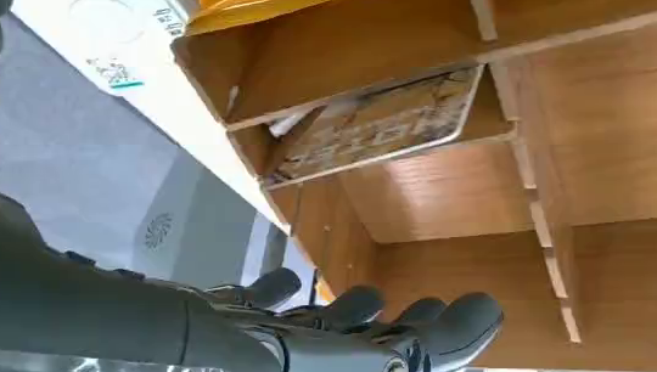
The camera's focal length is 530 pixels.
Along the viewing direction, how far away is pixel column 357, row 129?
0.140 m.
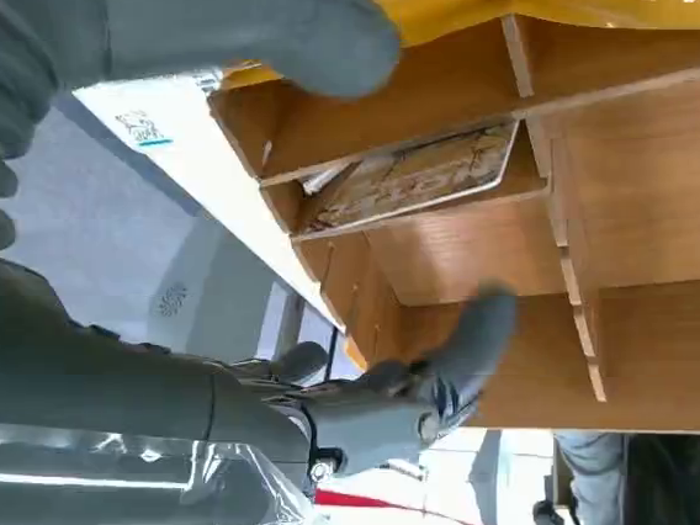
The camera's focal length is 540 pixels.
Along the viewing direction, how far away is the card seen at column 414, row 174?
0.140 m.
